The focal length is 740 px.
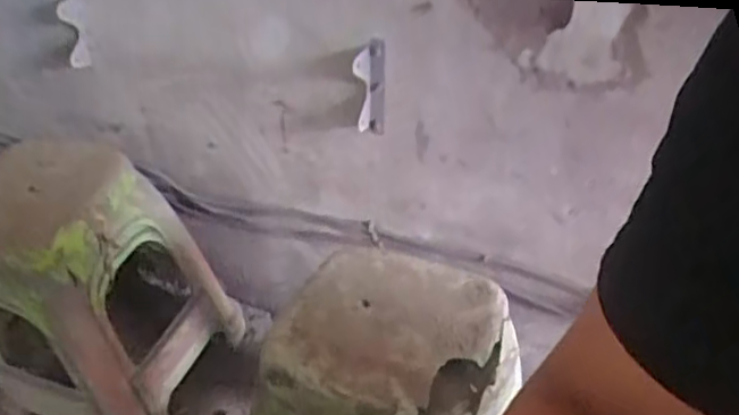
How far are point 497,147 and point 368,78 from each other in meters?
0.228

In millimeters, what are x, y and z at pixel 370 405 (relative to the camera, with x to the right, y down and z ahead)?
(1, 230, 857)

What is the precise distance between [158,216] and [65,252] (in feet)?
0.667

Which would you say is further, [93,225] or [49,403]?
[49,403]

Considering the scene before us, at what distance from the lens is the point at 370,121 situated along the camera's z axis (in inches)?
47.06

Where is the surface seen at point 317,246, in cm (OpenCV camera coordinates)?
(-10.3, 7.7, 145.3)

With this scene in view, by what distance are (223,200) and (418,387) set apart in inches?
28.29

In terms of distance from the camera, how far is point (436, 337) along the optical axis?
93.4cm

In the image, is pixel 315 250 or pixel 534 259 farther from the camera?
pixel 315 250

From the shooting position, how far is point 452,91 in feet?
3.726

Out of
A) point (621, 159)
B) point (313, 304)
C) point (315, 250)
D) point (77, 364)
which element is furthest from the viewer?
point (315, 250)

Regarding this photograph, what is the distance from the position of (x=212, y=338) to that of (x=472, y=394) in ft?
2.386

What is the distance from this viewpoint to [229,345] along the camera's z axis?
151.7cm

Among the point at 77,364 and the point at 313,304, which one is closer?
the point at 313,304

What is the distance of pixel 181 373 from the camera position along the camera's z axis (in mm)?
1388

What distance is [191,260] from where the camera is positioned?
142.3 centimetres

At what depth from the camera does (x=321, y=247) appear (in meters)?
1.464

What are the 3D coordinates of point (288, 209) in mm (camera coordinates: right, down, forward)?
(-148, 3, 1362)

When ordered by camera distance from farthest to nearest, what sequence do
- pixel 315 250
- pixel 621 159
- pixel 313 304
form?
pixel 315 250, pixel 621 159, pixel 313 304

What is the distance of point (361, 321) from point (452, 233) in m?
0.357

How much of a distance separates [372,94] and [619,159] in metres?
0.385

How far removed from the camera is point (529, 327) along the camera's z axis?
129.0 centimetres

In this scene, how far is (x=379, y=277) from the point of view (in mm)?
1013
